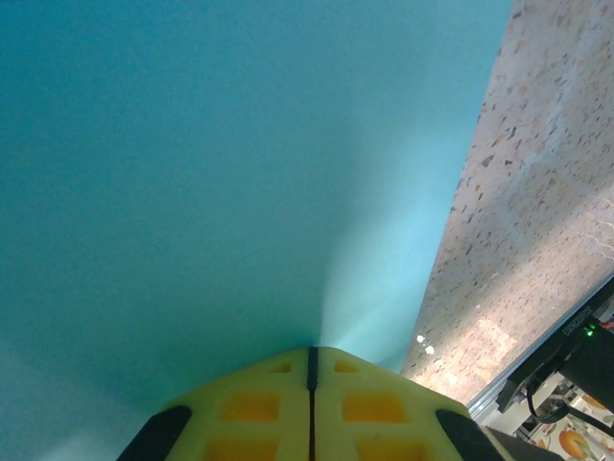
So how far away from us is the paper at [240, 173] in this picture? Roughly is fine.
0.06 m
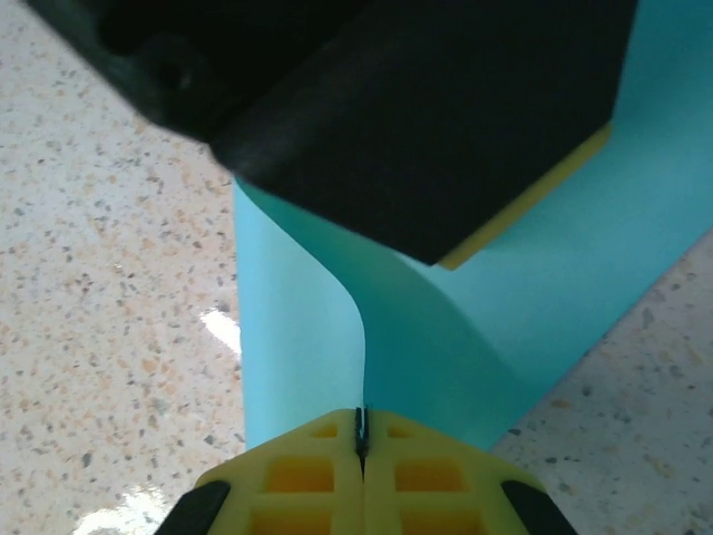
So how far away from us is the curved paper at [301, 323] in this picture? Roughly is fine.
0.12 m
